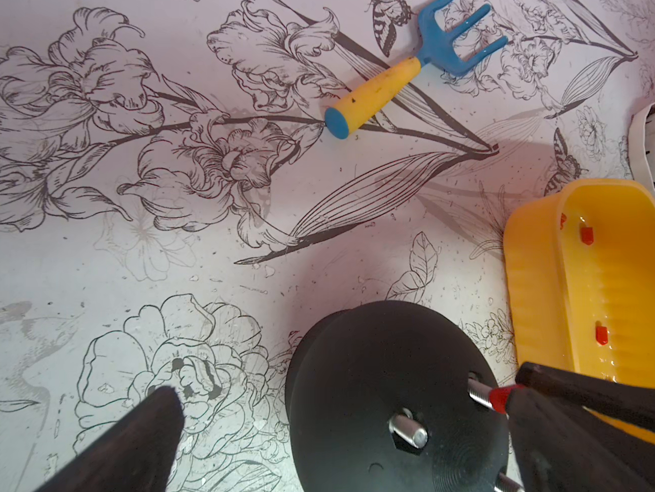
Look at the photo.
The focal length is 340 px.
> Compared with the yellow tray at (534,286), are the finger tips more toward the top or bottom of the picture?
bottom
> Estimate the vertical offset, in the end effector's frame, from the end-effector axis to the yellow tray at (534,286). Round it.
down by 9 centimetres
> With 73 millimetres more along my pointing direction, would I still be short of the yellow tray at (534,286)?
yes
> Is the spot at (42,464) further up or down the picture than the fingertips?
down
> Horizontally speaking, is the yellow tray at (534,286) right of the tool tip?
yes
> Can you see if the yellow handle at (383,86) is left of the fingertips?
no
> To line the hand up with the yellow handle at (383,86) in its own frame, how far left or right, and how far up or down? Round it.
right by 3 centimetres, then up by 5 centimetres
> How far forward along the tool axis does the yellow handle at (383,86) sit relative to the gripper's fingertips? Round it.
22 centimetres
